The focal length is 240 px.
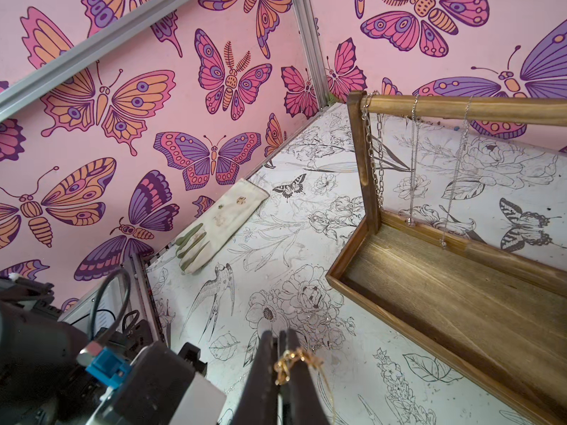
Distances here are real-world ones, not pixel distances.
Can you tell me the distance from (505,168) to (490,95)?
13.6cm

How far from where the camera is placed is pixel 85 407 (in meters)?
0.15

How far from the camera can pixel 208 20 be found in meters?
0.52

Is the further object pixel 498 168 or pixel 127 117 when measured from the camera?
pixel 127 117

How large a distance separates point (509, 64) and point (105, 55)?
2.392 ft

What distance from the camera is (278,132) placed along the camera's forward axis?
2.509 feet

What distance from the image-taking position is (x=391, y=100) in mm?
243

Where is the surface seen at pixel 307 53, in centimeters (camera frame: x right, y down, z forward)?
(6.8, -43.6, 69.7)

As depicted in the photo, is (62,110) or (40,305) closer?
(40,305)

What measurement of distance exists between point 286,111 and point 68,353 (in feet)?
2.37

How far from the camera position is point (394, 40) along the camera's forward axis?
20.56 inches

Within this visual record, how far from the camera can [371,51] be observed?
57.9 cm

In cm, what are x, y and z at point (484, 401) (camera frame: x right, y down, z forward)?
(22.4, 19.7, 27.6)

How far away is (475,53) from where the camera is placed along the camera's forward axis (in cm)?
43.1

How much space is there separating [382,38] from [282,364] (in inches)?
25.89

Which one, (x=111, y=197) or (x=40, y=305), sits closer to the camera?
(x=40, y=305)

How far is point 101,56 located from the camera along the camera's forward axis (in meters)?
0.43
